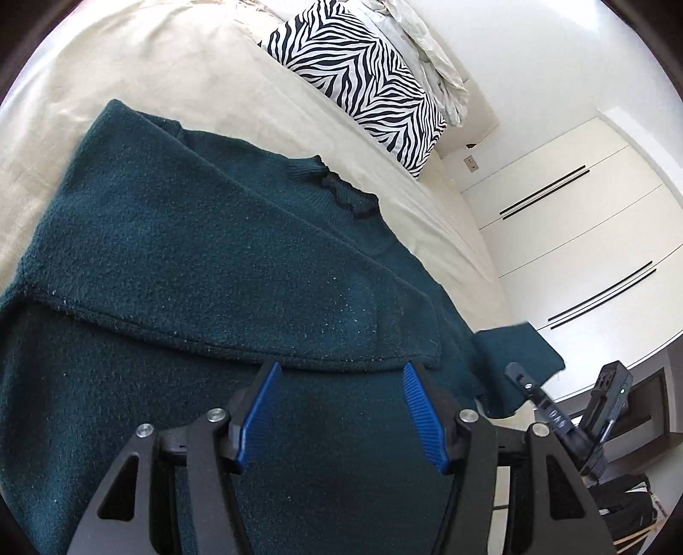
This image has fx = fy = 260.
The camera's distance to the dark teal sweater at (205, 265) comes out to 0.14m.
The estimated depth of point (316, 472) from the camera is 0.13m.
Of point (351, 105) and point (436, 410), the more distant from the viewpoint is point (351, 105).
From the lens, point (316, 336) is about 0.18m away.
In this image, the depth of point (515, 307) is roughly 1.49m.
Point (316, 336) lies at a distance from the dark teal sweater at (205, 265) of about 0.09m.
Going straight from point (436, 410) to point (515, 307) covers 1.82m.
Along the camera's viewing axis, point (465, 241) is 0.76m out.
